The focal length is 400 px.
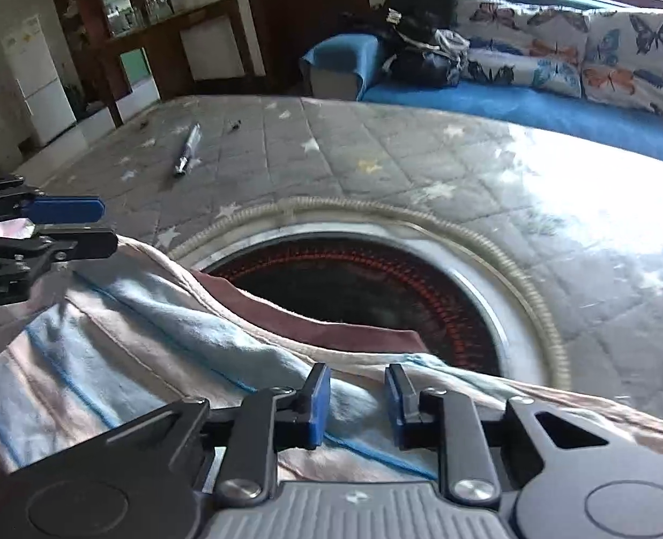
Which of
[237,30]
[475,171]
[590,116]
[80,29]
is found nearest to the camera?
[475,171]

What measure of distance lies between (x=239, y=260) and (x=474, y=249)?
0.17m

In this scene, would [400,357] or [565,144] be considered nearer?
[400,357]

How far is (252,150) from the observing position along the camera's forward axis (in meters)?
0.42

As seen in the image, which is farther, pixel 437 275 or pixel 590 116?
pixel 590 116

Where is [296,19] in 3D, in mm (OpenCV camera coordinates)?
(-255, -1631, 2221)

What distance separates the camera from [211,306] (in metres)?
0.23

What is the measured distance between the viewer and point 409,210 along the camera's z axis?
296 mm

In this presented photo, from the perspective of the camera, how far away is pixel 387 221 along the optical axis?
0.29 m

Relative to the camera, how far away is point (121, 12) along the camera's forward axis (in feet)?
11.21

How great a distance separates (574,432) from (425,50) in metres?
1.44

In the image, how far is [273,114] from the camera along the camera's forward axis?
1.596ft

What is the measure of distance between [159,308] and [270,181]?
181 mm

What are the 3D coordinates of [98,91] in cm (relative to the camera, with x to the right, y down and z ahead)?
(-271.3, -204.5, 368.4)

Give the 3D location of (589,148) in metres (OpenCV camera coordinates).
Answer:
(0.255, -0.123, 0.322)

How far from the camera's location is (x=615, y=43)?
105.4cm

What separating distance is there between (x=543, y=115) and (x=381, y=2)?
46.84 inches

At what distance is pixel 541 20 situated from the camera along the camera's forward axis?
1.19 m

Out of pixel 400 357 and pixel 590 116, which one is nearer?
pixel 400 357

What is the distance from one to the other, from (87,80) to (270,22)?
289.4 centimetres

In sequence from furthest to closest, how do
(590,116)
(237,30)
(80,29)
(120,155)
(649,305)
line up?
(80,29), (237,30), (590,116), (120,155), (649,305)

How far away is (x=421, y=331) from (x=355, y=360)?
4.4cm

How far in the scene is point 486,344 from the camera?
0.20 meters
